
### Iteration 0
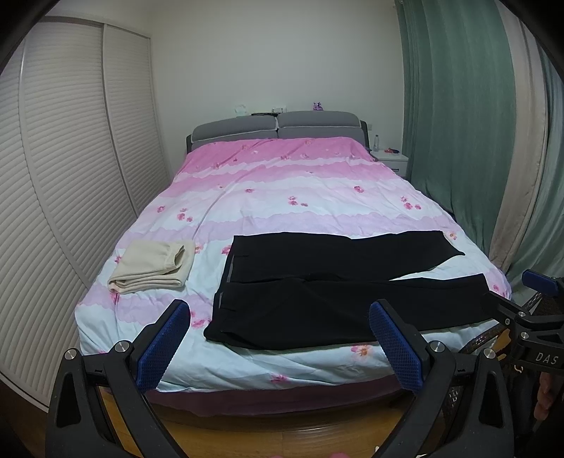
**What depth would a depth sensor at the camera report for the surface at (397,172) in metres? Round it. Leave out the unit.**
2.1


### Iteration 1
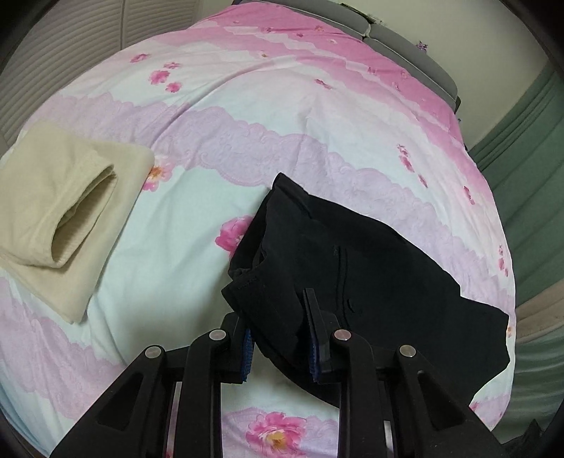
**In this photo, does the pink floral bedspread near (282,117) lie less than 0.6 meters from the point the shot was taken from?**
yes

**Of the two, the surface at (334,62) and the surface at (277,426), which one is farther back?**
surface at (334,62)

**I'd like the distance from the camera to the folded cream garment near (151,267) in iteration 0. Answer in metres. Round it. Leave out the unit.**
0.7

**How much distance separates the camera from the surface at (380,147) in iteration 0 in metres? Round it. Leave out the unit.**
2.3

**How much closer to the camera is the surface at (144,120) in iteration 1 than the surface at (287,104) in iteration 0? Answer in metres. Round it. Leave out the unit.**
1.7

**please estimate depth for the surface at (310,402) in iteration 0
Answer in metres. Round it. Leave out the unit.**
0.5

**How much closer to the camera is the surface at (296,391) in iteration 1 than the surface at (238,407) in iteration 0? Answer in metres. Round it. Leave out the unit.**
0.3

